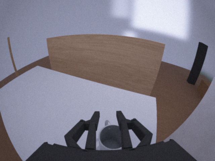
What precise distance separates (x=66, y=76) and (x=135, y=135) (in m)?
0.565

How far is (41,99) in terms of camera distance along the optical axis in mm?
384

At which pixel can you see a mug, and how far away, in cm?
(109, 137), 24.0 cm

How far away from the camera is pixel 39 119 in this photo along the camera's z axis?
0.277m

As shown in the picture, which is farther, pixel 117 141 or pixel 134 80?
pixel 134 80

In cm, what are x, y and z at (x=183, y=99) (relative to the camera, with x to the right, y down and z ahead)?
(175.4, 45.1, 145.7)

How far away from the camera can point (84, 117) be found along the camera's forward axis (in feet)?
1.085

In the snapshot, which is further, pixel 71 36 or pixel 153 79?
pixel 71 36

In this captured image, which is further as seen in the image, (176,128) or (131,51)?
(176,128)

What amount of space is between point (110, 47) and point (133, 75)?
270mm

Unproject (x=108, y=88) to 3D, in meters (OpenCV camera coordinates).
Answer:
(0.005, 0.047, 0.504)

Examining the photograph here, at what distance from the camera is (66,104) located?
14.94 inches

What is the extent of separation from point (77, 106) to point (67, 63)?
2.020 ft

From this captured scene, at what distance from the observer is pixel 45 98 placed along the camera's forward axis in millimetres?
394

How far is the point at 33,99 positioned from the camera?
1.225ft

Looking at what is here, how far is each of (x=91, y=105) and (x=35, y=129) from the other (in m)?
0.283

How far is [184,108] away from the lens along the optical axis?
4.069 ft

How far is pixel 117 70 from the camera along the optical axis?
67.7 centimetres
